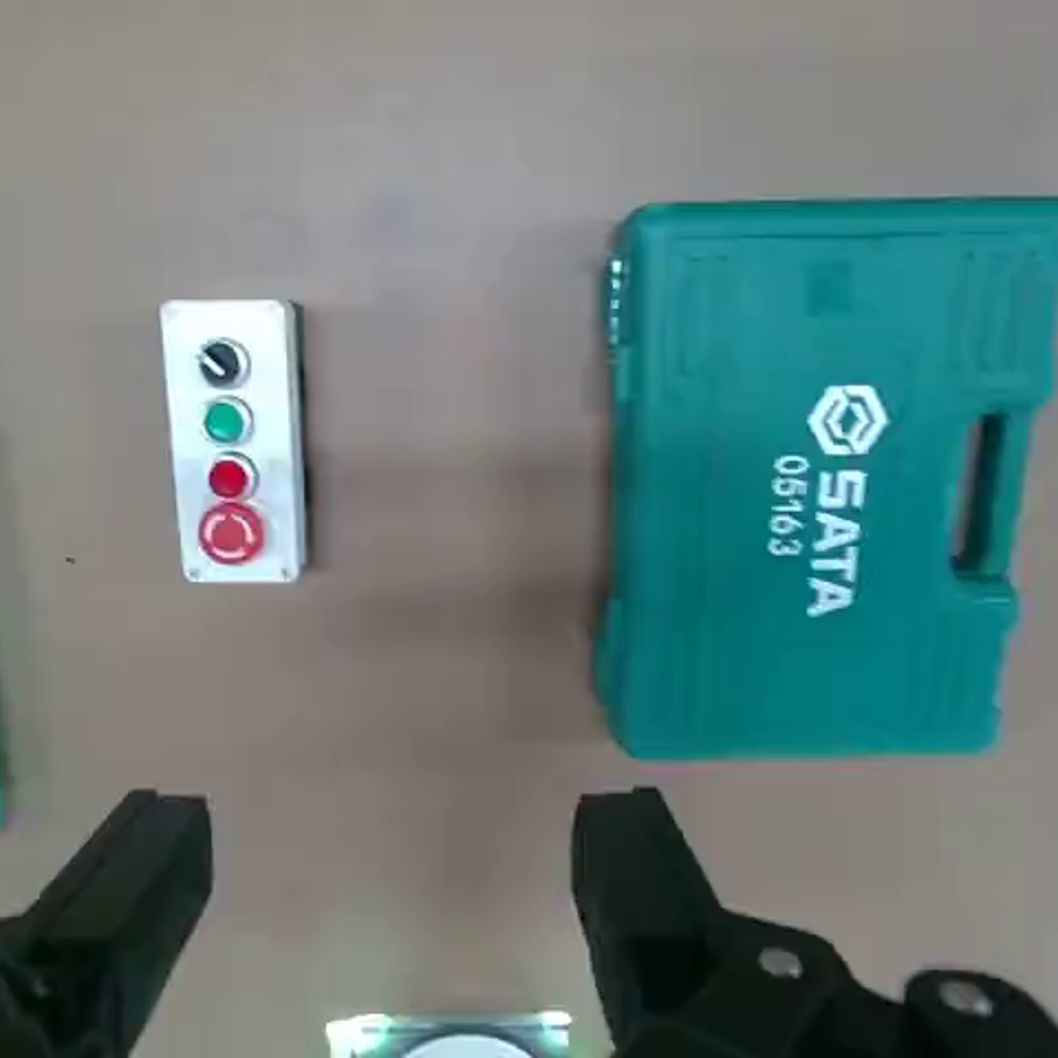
Prompt: Should a rope on the green button @ [228, 417] be pulled leftwards to centre it in the frame?
a: yes
b: no
Response: b

Prompt: Is the pixel column number of the red emergency stop button @ [232, 527] higher than that of the image's centre column?
a: no
b: yes
Response: a

